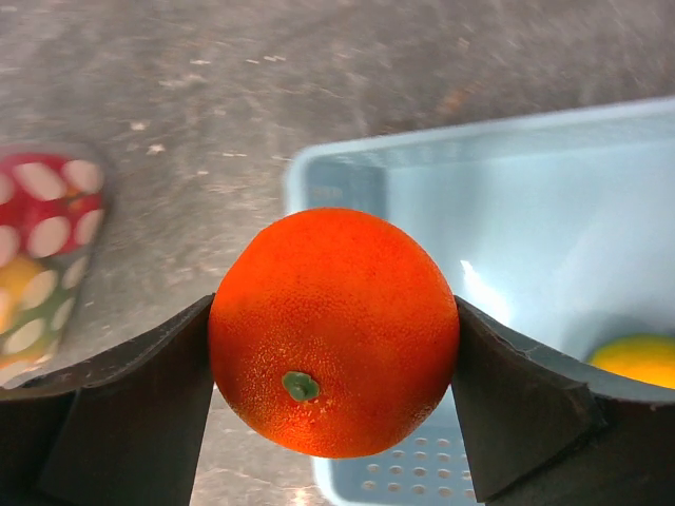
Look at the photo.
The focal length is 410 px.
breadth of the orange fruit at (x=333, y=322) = 0.07 m
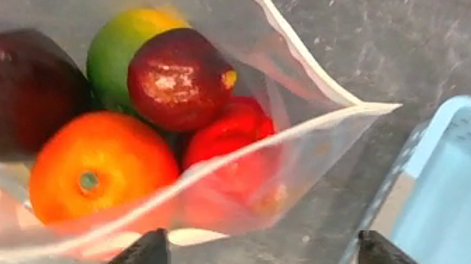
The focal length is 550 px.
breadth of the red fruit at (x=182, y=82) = 0.05 m
